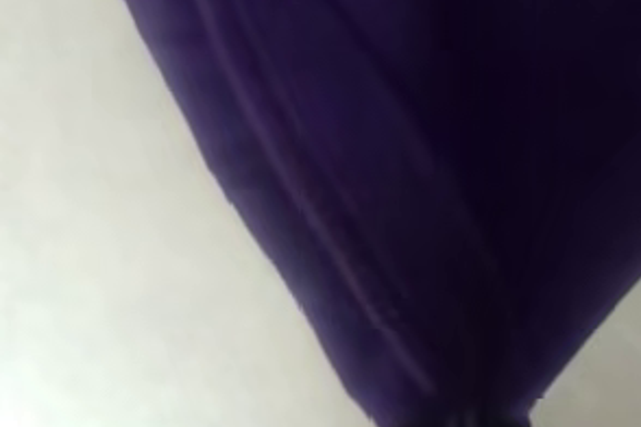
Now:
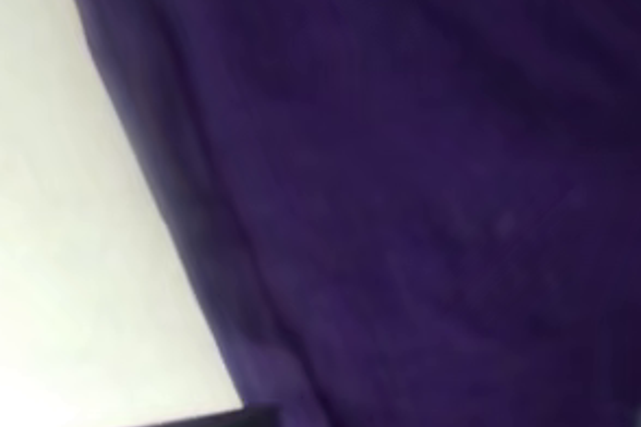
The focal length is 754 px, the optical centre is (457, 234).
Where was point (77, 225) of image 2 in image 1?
out of view
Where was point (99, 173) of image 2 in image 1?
[23, 9]
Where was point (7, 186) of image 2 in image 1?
out of view
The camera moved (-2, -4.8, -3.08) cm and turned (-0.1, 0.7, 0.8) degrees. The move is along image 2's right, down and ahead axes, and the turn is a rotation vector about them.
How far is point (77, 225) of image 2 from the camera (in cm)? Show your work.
Match in image 1: out of view, so can't triangulate
Estimated depth ≈ 22.3 cm
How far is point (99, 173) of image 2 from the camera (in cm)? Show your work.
Match in image 1: (23, 9)
Lens distortion: too large to triangulate
Estimated depth ≈ 22.6 cm
